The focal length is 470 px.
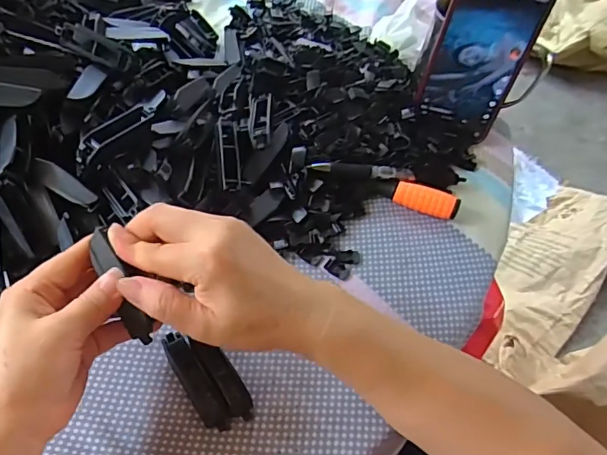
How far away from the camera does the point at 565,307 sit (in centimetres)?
139.6

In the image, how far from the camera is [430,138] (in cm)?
49.0

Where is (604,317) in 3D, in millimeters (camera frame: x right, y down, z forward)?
(799, 254, 1378)

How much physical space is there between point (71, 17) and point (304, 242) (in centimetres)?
33.6

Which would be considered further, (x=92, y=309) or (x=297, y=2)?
(x=297, y=2)

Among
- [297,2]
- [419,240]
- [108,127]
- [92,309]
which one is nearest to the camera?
[92,309]

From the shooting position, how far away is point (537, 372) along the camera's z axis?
1225 mm

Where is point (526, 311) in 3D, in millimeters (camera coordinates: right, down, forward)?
(600, 238, 1374)

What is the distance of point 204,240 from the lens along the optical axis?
252 mm

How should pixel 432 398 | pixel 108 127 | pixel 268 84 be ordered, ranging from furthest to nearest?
pixel 268 84 > pixel 108 127 > pixel 432 398

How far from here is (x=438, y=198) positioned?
0.44 meters

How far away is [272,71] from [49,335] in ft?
1.16

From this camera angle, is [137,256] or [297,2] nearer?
[137,256]

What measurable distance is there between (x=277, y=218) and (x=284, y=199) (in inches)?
0.69

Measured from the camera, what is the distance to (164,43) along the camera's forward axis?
1.652ft

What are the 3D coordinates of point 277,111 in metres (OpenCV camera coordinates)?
(-0.028, -0.109, 0.479)

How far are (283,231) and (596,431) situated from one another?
3.452 feet

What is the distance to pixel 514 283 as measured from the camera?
1455 millimetres

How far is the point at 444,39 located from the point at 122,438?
0.43 m

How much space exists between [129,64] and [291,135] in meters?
0.16

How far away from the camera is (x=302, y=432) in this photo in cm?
30.6

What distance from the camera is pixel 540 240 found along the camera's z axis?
1527 millimetres

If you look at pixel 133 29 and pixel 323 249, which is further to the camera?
pixel 133 29
